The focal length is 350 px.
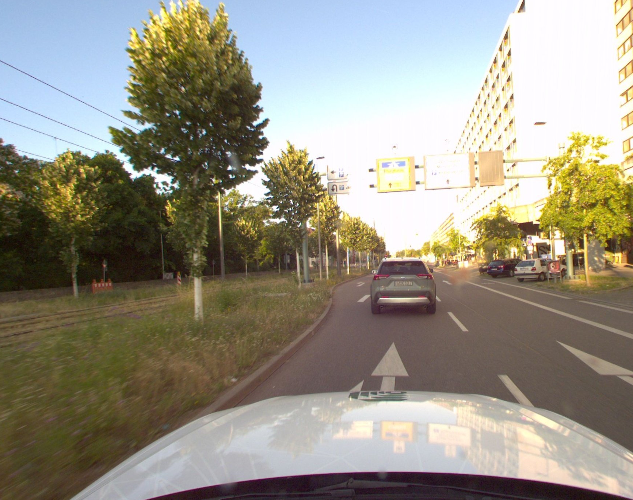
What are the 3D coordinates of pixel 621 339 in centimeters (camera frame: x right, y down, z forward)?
(567, 164, 573)

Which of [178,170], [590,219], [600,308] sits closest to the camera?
[178,170]

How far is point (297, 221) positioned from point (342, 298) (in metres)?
4.92

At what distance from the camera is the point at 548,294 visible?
13599 mm

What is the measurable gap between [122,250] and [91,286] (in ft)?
25.5

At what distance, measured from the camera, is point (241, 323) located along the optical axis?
7.38 metres

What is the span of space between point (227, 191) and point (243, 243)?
31.6 metres

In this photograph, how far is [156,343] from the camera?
531 centimetres

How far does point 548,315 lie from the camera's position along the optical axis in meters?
8.57

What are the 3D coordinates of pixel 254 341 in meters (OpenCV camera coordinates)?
(-0.92, 1.43, 5.79)

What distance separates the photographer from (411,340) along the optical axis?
667 cm

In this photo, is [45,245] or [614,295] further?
[45,245]

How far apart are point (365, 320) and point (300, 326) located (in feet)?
6.60

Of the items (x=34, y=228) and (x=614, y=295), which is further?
(x=34, y=228)

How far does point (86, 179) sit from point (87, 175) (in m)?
0.37

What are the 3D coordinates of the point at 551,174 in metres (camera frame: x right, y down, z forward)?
(13.09, -4.17, 17.94)

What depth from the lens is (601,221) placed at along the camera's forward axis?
12.8m

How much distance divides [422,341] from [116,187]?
36.1 metres

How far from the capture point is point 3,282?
100 feet

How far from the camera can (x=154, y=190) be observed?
43.3m

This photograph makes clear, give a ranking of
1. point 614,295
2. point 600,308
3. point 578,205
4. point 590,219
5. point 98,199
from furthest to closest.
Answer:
point 98,199, point 578,205, point 590,219, point 614,295, point 600,308

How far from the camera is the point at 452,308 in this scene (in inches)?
422

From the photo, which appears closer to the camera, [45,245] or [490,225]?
[490,225]
